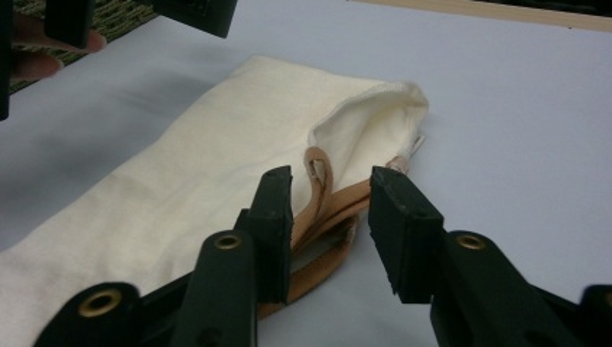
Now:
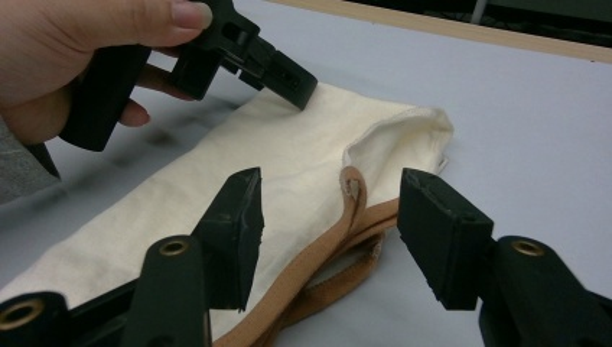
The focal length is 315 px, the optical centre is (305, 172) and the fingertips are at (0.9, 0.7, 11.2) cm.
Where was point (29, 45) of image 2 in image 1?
out of view
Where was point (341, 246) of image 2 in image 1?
[310, 233]
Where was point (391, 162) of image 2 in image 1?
[364, 141]
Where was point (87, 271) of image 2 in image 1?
[36, 278]
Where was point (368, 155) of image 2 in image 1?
[337, 135]
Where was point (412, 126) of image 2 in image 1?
[384, 102]
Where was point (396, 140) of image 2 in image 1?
[367, 118]
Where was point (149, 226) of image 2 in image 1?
[108, 225]
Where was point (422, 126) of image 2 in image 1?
[395, 102]
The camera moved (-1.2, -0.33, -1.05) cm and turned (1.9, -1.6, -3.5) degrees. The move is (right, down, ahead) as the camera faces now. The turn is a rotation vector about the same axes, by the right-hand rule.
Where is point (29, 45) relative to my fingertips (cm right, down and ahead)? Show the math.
Same point in image 1: out of view, so can't triangulate
Estimated depth ≈ 12.6 cm
Right of the camera = (x − centre x) × depth ÷ focal length = (29 − 305) × 12.6 ÷ 315 = -11.0 cm
Down from the camera = (y − centre y) × depth ÷ focal length = (45 − 172) × 12.6 ÷ 315 = -5.1 cm
Offset = (right, down, depth) − fingertips = (-11.0, -5.1, 12.6) − (0.9, 0.7, 11.2) = (-11.9, -5.8, 1.4) cm
Would the fingertips close on that exact spot? no
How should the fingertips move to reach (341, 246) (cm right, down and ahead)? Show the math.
Same point in image 1: (310, 233)
Lens distortion: small
Without the rotation = (310, 233) rotated by (-1.9, 1.6, 3.5) degrees = (315, 244)
Shift in x = 315 − 341 = -26 px
Pixels from centre = 315 − 305 = 10 px
Depth = (focal length × move right − pixels from centre × move ahead) ÷ shift = (315 × (-1.2) − 10 × (-1.05)) ÷ (-26) = (-378 − (-10.5)) ÷ (-26) = -367.5 ÷ (-26) = 14.1 cm
Right of the camera = (x − centre x) × depth ÷ focal length = (341 − 305) × 14.1 ÷ 315 = 1.6 cm
Down from the camera = (y − centre y) × depth ÷ focal length = (246 − 172) × 14.1 ÷ 315 = 3.3 cm
Offset = (right, down, depth) − fingertips = (1.6, 3.3, 14.1) − (0.9, 0.7, 11.2) = (0.7, 2.6, 2.9) cm
Would the fingertips close on that exact spot? no
